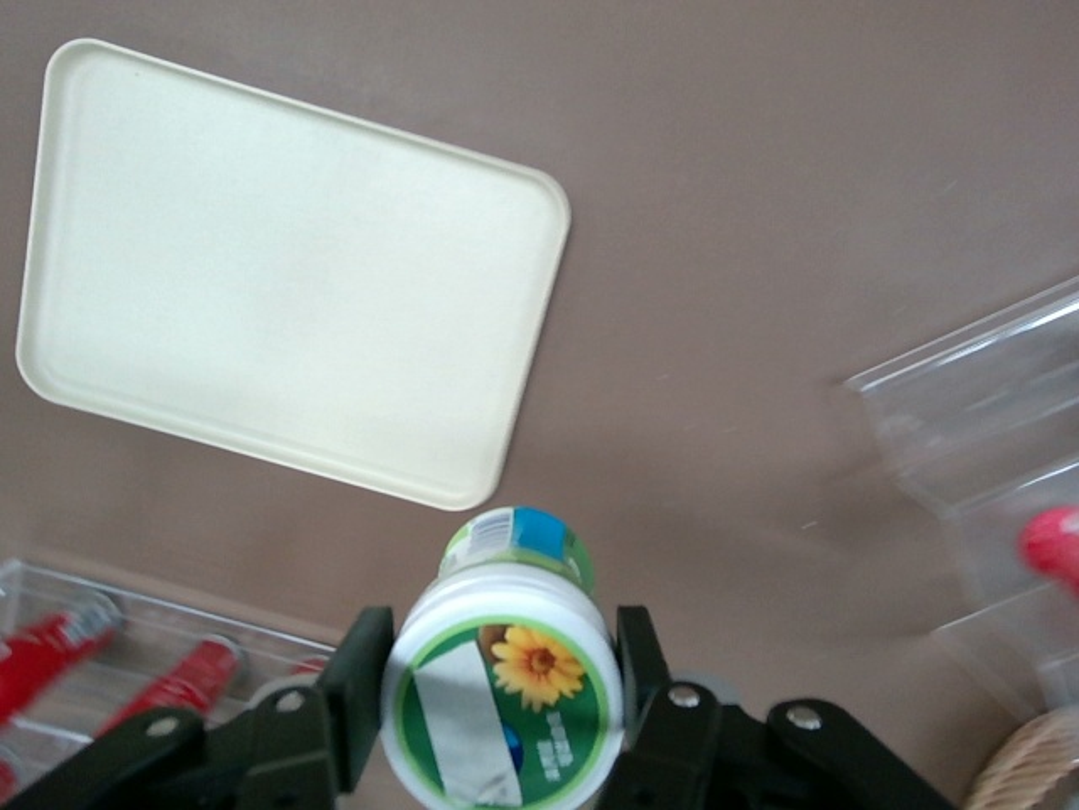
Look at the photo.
> I need the actual distance from the tray at (289, 270) to the green gum at (499, 682), not the on-screen one. Give it in centimetres. Roughly is fine.
43 centimeters.
> Width of the tray please. Give it in centimetres. Roughly is fine.
27 centimeters.
> Work out how long the tray is. Give it in centimetres. Roughly is fine.
39 centimeters.
